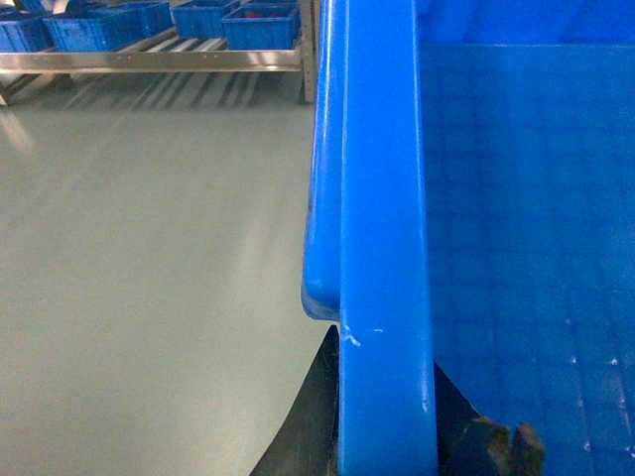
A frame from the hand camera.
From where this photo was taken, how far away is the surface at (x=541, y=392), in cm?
20.7 cm from the camera.
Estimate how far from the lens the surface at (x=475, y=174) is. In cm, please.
It's 24.9 cm away.
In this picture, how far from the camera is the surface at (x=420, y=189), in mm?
The surface at (x=420, y=189) sits about 74 mm away.
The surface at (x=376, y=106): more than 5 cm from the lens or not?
Yes
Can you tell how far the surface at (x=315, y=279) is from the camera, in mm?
The surface at (x=315, y=279) sits about 76 mm away.
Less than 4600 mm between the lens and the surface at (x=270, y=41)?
Yes
